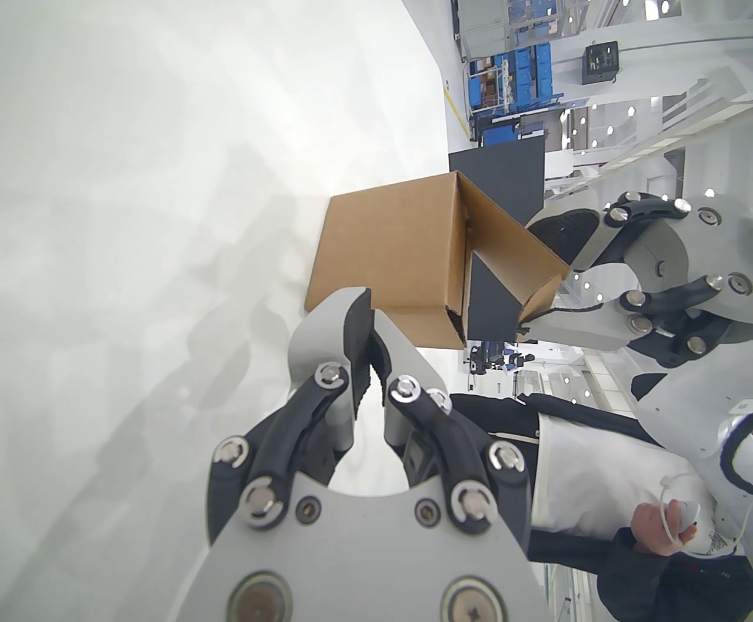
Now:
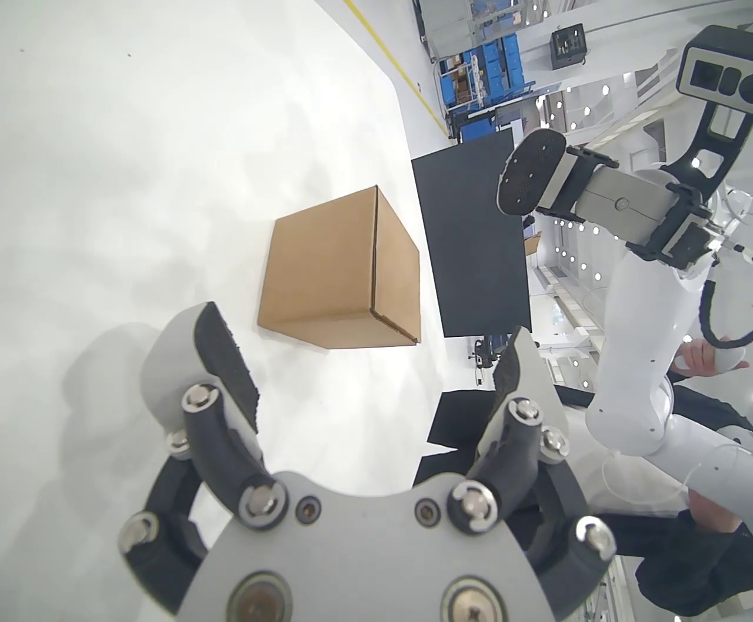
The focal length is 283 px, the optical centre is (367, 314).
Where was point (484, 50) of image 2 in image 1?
[516, 56]
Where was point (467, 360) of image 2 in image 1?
[462, 365]
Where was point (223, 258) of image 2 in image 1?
[280, 230]
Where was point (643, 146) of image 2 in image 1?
[662, 172]
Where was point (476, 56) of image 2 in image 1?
[507, 60]
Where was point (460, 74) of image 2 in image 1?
[489, 77]
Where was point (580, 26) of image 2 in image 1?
[614, 43]
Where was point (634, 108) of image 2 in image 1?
[657, 133]
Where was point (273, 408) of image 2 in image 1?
hidden
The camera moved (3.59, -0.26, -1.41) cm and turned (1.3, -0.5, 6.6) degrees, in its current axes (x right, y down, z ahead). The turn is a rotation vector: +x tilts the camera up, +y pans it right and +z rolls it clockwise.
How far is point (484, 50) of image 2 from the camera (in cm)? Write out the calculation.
Match in image 1: (516, 56)
Lens distortion: too large to triangulate
Depth ≈ 488.5 cm
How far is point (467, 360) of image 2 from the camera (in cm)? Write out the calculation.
Match in image 1: (462, 365)
Lens distortion: small
Corrected for the turn = (462, 365) rotated by (-1.3, 0.5, -6.6) degrees = (471, 360)
Shift in x = 471 − 467 = 4 px, too small to triangulate
Depth ≈ 536.6 cm
